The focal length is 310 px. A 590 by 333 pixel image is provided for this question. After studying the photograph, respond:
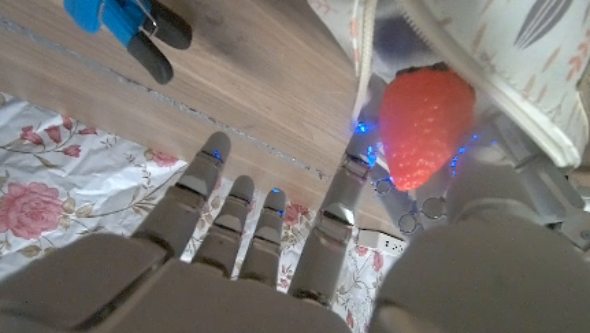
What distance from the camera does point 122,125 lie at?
43.8 cm

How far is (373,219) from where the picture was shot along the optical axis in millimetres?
679

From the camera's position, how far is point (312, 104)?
24.5cm

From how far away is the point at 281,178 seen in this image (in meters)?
0.510

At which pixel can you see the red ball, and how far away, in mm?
[425, 125], 122 mm

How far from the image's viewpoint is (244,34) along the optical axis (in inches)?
7.39

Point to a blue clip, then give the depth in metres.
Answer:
(112, 2), 0.166 metres

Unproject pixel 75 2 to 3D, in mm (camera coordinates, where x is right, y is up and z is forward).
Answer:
(-119, 81, 176)

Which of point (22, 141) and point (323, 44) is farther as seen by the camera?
point (22, 141)

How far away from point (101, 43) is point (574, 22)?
0.881 feet

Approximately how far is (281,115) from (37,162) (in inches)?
15.77

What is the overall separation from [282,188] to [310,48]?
40.2cm

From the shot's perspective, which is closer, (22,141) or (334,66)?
(334,66)

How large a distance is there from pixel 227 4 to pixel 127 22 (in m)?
0.054

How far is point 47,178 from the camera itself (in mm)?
447

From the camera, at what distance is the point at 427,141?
0.401ft

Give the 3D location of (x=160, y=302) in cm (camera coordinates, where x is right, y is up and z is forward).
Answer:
(-2.7, -2.5, 5.8)

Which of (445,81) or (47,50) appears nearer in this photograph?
(445,81)

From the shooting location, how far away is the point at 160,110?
34.0cm
